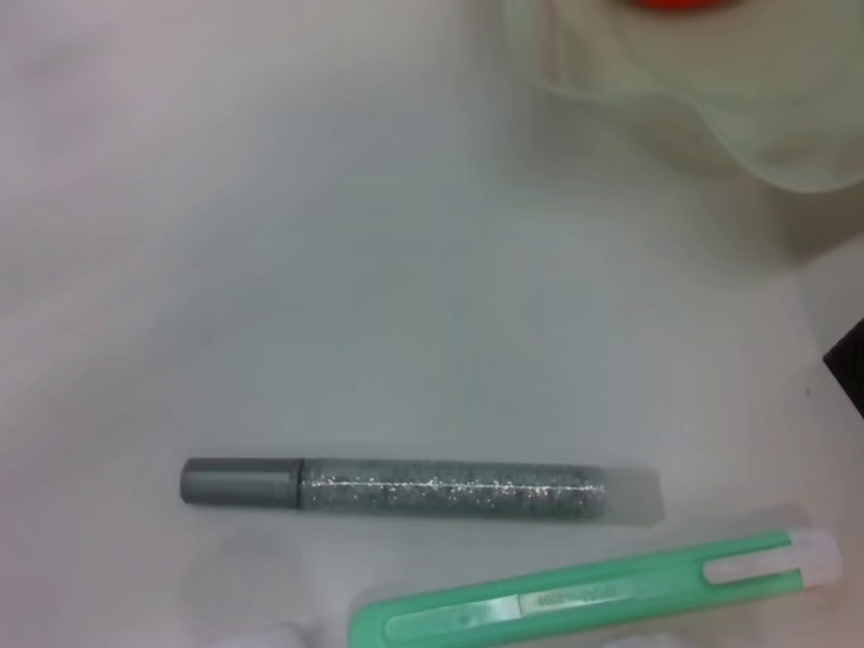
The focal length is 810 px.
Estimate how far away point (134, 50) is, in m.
0.302
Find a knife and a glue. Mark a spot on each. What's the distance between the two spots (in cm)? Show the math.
Knife: at (579, 602), depth ~ 21.0 cm
Glue: at (417, 490), depth ~ 22.1 cm
Difference in the image plane ~ 4.9 cm
Depth difference = 22.1 - 21.0 = 1.1 cm
Straight-line distance = sqrt(difference in the image plane**2 + depth difference**2) = sqrt(4.9**2 + 1.1**2) = 5.0 cm
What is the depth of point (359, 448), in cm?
23.6
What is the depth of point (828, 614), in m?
0.216
